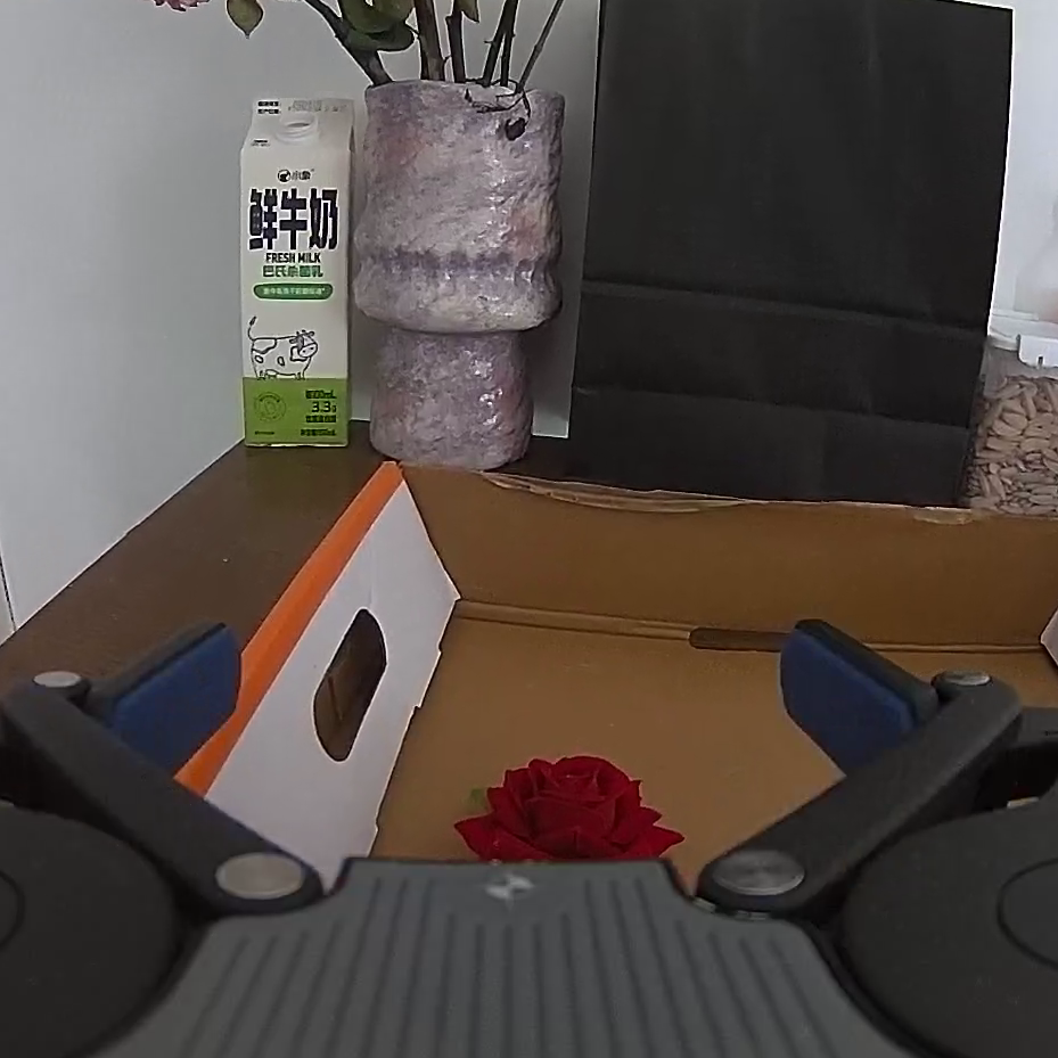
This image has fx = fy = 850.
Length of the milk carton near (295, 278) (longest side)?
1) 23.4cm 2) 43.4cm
1

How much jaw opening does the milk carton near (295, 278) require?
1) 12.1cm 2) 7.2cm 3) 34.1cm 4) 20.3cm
2

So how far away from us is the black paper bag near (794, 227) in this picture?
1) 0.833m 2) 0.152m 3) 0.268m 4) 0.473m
4

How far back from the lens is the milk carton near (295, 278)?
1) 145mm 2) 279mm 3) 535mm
3

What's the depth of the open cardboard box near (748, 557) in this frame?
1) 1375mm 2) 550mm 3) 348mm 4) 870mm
3

